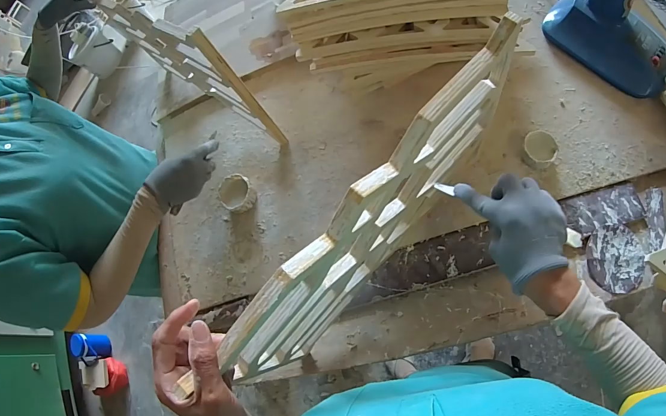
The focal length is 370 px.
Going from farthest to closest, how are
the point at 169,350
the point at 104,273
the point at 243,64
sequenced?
1. the point at 243,64
2. the point at 104,273
3. the point at 169,350

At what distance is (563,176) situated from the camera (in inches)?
20.95

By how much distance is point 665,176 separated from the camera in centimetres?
47.5

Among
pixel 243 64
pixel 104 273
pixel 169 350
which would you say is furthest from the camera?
pixel 243 64

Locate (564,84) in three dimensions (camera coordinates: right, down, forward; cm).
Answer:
(42.3, -25.3, 57.2)

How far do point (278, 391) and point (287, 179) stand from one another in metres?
1.07

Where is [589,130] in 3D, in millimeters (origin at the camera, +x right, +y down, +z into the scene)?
(452, -161, 540)

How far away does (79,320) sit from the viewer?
0.48 m

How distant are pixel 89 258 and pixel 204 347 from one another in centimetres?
41.4

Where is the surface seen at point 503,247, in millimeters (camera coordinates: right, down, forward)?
(172, 36, 343)

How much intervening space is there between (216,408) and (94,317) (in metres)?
0.41

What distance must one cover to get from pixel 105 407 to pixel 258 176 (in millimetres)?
1697

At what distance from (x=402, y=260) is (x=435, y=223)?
3.15 inches

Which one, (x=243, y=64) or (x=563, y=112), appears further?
(x=243, y=64)

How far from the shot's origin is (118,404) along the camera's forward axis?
144.5 cm

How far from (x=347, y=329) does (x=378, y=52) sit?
1.476 ft

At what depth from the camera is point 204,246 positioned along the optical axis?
0.66 m

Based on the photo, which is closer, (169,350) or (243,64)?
(169,350)

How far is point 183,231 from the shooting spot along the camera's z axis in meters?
0.69

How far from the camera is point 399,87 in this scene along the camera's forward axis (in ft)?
2.05

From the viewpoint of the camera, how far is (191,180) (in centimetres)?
58.3

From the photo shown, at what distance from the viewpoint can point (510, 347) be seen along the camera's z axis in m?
1.18
